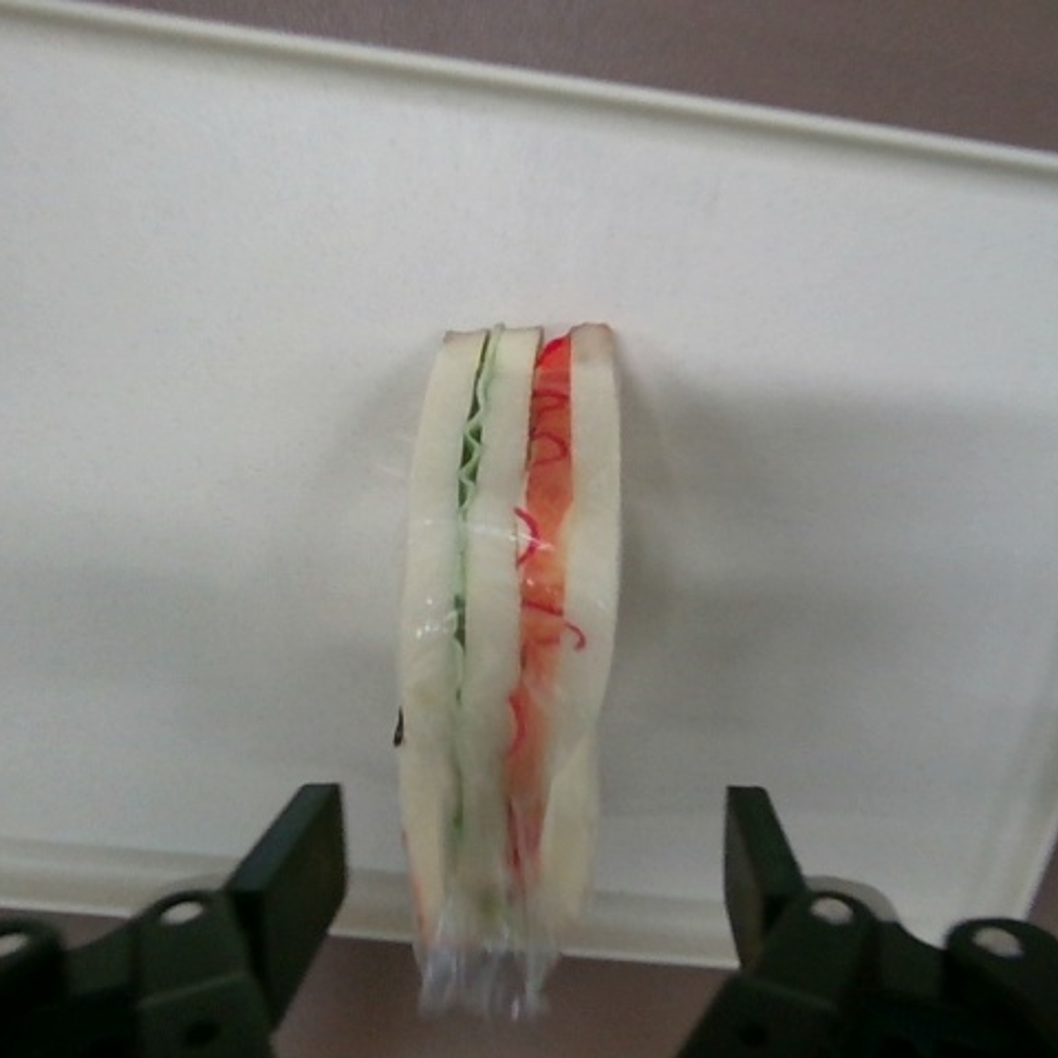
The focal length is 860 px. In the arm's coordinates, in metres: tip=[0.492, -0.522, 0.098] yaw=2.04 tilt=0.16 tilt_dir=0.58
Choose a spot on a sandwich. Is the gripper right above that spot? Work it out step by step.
Sandwich: pixel (505, 660)
Spot straight below the gripper: (541, 795)
Offset right in the image: about -0.008 m
Offset up in the image: about 0.020 m
Image right, in the arm's axes = (cos(yaw), sin(yaw)) = (cos(2.04), sin(2.04)) = (-0.452, 0.892)
Image up, in the arm's axes = (-sin(yaw), cos(yaw)) = (-0.892, -0.452)
Move = offset right * image right + offset up * image up = -0.008 * (-0.452, 0.892) + 0.020 * (-0.892, -0.452) = (-0.014, -0.016) m
Target = tip + move = (0.492, -0.522) + (-0.014, -0.016) = (0.478, -0.538) m
Distance to move = sqrt((-0.014)^2 + (-0.016)^2) = 0.021 m
Lined up (within 0.02 m)? 0.021 >= 0.02, so no
